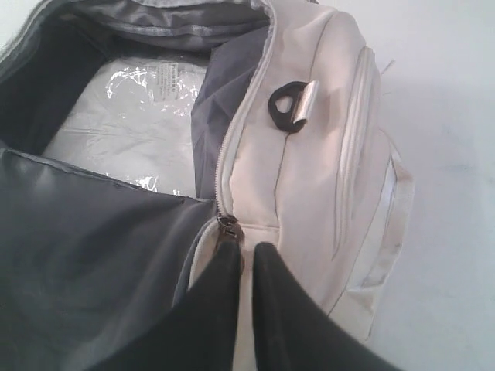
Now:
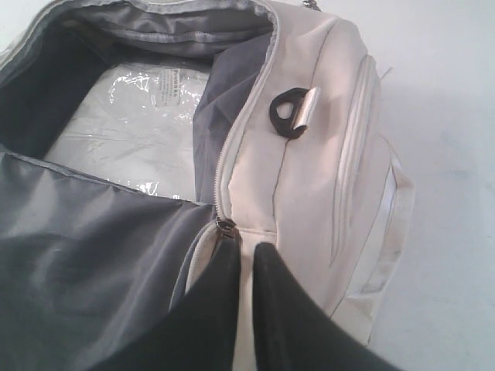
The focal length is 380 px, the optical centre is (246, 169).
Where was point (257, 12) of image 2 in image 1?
[253, 6]
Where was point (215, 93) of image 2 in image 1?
[213, 87]
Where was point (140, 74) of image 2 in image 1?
[137, 69]
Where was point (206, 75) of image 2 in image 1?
[204, 69]
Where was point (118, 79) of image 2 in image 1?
[116, 74]
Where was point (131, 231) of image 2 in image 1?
[131, 227]
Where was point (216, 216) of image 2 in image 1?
[218, 212]
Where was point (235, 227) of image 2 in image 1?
[237, 223]
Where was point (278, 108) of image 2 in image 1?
[277, 102]
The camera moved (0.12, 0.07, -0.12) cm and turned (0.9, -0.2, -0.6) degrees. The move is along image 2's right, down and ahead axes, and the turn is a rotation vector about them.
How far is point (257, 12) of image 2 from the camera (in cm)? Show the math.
Match in image 1: (253, 6)
Lens distortion: small
With the camera's turn undone = (253, 6) rotated by (-0.9, 0.2, 0.6) degrees = (256, 13)
Parallax in x = 256 - 257 = -1 px, too small to triangulate
Estimated depth: about 34.1 cm
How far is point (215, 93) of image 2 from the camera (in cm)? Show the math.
Match in image 1: (213, 87)
Lens distortion: small
With the camera's turn undone = (213, 87) rotated by (-0.9, 0.2, 0.6) degrees = (215, 93)
Parallax in x = 215 - 215 = 0 px, too small to triangulate
Estimated depth: about 34.6 cm
